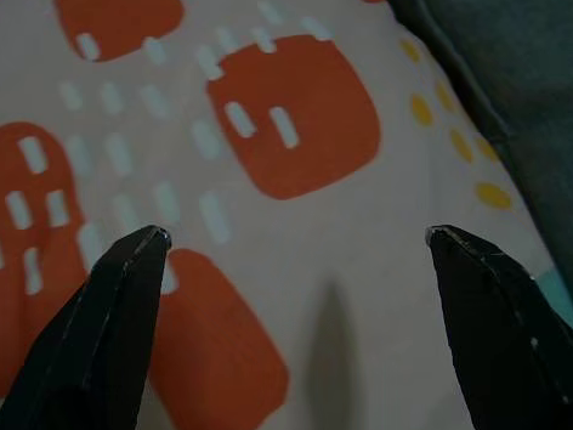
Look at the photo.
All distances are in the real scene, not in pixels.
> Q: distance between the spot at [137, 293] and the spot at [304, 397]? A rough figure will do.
Just about 4 inches.
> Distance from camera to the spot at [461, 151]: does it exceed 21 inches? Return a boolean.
false
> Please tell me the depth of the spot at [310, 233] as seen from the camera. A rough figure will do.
Around 7 inches.
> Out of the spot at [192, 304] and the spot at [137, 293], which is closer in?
Looks like the spot at [137, 293].
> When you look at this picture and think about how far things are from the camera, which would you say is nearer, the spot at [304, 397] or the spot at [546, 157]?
It looks like the spot at [304, 397] is nearer.
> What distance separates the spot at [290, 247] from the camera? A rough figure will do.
That's 7 inches.
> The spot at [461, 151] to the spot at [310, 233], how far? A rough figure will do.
Estimated: 3 inches.
